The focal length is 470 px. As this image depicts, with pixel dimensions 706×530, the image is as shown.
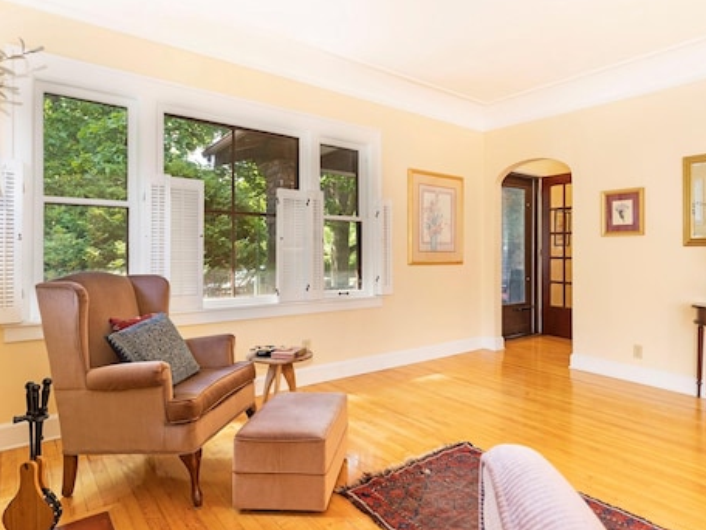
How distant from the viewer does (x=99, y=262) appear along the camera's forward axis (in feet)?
10.7

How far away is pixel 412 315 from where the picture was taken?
191 inches

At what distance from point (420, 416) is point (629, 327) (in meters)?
2.24

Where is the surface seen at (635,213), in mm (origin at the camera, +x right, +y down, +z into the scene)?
(2562, -469, 3999)

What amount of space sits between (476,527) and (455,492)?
243 millimetres

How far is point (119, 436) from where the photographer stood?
7.56 ft

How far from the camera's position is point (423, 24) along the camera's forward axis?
3.33 meters

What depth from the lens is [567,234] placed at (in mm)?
6149

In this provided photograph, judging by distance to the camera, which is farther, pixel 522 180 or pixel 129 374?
pixel 522 180

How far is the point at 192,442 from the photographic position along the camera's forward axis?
226 centimetres

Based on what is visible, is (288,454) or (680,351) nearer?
(288,454)

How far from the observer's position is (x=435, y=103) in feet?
16.0

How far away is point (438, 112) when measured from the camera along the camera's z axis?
16.2 ft

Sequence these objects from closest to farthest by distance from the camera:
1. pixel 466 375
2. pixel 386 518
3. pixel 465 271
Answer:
pixel 386 518, pixel 466 375, pixel 465 271

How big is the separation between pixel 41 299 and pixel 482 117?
15.0ft

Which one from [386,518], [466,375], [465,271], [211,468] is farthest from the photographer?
[465,271]

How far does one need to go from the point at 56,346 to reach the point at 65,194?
1.24 meters

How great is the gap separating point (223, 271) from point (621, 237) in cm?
353

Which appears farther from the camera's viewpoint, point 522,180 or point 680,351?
point 522,180

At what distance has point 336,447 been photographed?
2.30m

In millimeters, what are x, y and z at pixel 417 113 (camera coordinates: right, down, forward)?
(686, -1593, 4816)

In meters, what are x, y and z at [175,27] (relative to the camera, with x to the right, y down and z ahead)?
(-1.25, -1.70, 3.39)

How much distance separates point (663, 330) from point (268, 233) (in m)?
3.49
